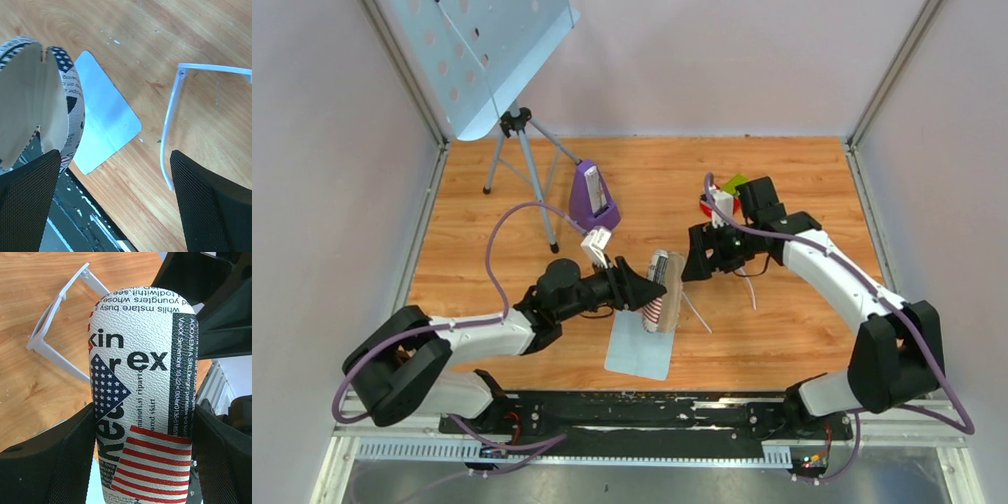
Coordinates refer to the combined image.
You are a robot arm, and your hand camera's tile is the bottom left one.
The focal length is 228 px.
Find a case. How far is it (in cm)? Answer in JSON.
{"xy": [142, 373], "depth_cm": 11.8}
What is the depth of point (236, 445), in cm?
8.1
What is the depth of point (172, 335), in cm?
11.5
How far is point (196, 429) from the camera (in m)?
0.131
